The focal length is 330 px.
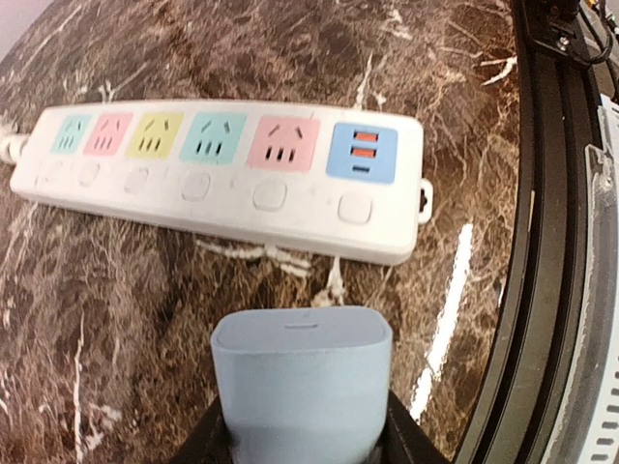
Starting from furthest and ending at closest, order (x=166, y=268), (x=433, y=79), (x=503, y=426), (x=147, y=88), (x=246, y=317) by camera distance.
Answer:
1. (x=147, y=88)
2. (x=433, y=79)
3. (x=166, y=268)
4. (x=503, y=426)
5. (x=246, y=317)

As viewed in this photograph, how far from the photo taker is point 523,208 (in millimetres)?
173

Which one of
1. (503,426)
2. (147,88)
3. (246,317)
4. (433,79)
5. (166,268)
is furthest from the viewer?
(147,88)

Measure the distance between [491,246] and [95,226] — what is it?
10.16 inches

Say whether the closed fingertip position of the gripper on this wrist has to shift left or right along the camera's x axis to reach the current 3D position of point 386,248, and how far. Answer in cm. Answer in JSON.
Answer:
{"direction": "right", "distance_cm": 3.6}

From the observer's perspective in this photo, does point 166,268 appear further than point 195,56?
No

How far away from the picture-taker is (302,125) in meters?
0.172

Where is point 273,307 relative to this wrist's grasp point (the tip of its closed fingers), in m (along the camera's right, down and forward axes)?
(-0.018, -0.014, 0.082)

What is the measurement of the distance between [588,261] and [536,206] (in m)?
0.051

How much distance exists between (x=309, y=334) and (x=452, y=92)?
0.684 ft

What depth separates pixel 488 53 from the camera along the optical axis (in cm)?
21.4

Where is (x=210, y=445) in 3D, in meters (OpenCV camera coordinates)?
(-0.022, 0.050, 0.066)

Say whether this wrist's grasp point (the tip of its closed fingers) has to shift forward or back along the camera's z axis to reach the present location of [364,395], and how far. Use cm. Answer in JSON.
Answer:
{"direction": "back", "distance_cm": 2.7}

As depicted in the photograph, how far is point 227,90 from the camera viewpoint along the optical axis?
226 mm

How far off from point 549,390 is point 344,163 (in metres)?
0.175

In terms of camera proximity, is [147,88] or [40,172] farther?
[147,88]

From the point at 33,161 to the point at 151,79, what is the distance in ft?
0.395

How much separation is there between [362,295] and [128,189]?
0.475 ft

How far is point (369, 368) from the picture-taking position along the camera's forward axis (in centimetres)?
6.6

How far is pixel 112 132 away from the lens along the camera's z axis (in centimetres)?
19.0

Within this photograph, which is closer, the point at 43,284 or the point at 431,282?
the point at 431,282

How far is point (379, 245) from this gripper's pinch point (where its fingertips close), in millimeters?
81

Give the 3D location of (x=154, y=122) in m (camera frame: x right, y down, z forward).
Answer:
(-0.093, -0.070, 0.187)

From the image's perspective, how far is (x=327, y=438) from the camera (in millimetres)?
66

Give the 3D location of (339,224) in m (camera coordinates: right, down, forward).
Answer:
(0.018, -0.004, 0.153)

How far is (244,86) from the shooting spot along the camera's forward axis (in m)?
0.225

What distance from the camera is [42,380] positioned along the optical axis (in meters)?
0.173
